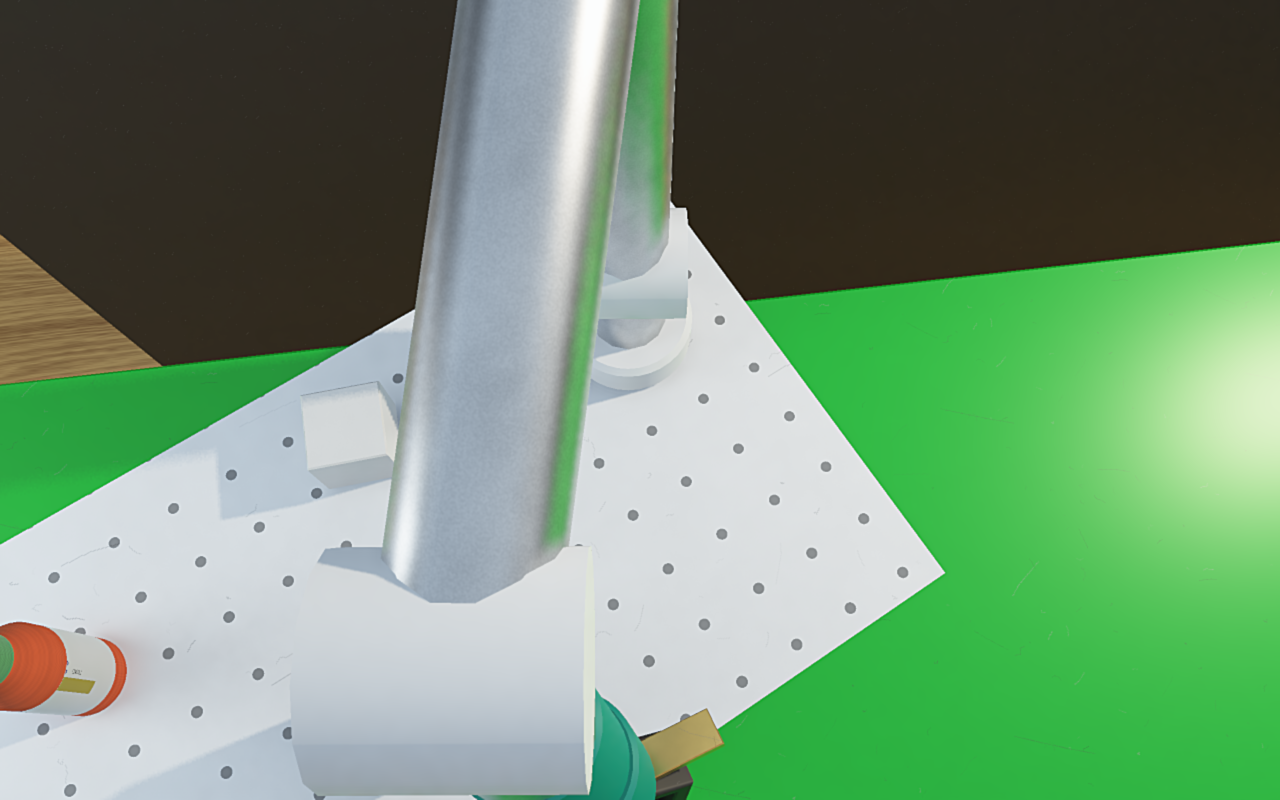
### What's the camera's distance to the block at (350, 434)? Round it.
0.66 metres

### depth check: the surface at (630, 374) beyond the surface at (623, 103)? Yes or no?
yes

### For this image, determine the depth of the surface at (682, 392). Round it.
0.72 metres

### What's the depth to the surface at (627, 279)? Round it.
0.60 metres

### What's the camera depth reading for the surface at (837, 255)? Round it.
1.27 metres

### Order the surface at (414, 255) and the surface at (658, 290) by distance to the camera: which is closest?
the surface at (658, 290)

